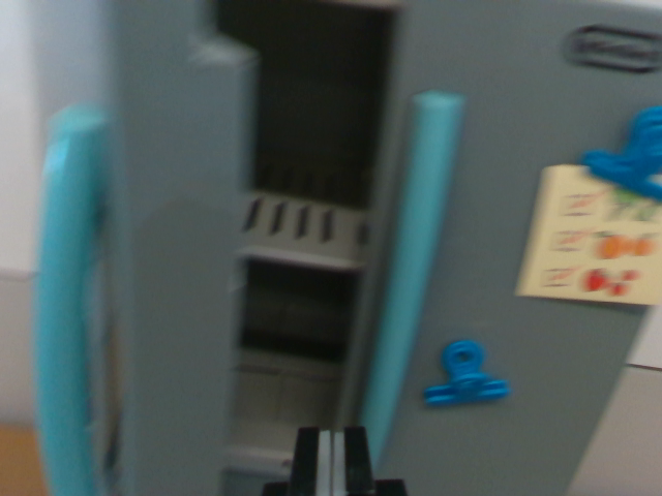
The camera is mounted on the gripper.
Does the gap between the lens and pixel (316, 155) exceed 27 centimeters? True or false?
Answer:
True.
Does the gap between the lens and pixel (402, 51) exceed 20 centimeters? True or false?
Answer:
True.
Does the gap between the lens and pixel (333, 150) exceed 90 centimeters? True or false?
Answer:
False.
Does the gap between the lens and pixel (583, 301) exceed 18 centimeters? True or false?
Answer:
True.
